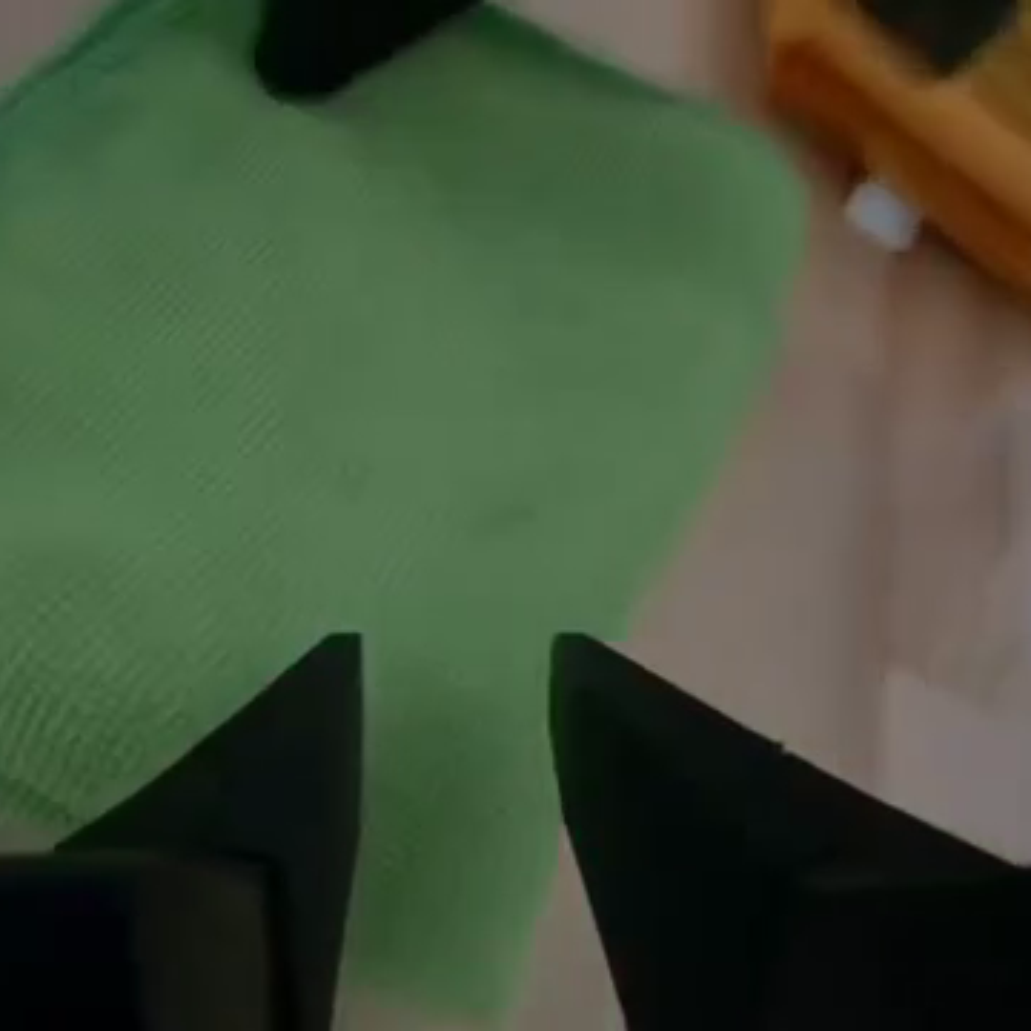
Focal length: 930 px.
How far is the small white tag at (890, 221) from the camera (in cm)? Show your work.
Physical span ≈ 2.3 cm
Edges: (852, 192), (914, 239)
Apparent span = √((914 - 852)² + (239 - 192)²) = 78 px
Depth = focal length · physical span / apparent span = 930 · 2.3 / 78 = 27.4 cm
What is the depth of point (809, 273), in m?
0.246
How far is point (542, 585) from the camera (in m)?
0.178
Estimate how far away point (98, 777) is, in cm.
13.3
